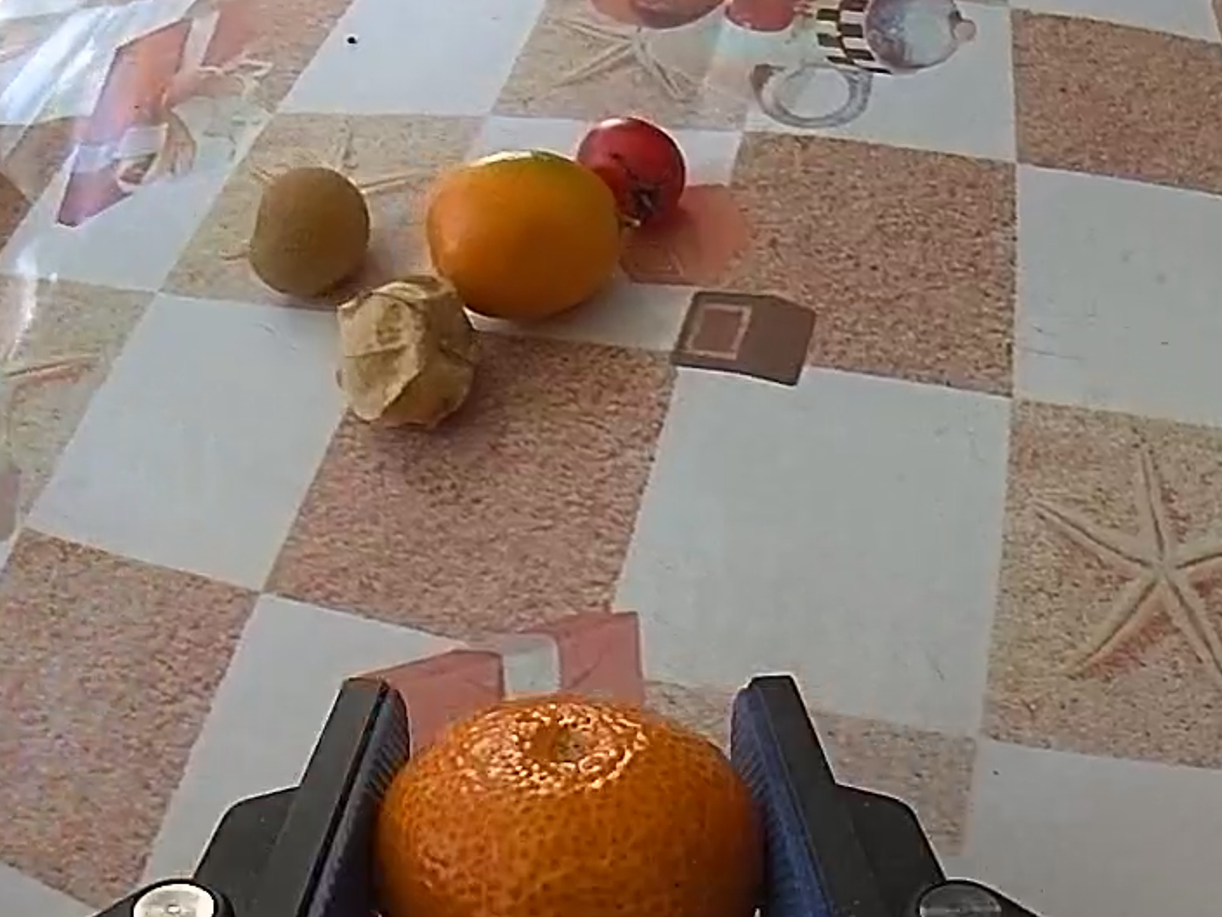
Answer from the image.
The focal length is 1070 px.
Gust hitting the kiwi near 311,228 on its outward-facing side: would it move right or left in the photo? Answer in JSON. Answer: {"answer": "right"}
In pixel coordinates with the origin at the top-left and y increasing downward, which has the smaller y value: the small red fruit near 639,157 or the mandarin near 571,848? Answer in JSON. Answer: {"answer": "the small red fruit"}
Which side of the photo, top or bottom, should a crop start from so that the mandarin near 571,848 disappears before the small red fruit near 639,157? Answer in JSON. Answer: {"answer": "bottom"}
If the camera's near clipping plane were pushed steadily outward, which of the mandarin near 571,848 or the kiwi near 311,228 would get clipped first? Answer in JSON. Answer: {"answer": "the mandarin"}
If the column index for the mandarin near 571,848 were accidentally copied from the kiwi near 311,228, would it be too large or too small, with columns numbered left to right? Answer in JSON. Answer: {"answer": "too small"}
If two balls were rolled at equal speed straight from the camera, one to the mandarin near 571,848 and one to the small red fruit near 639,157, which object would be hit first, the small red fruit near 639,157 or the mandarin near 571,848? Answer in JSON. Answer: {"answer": "the mandarin"}
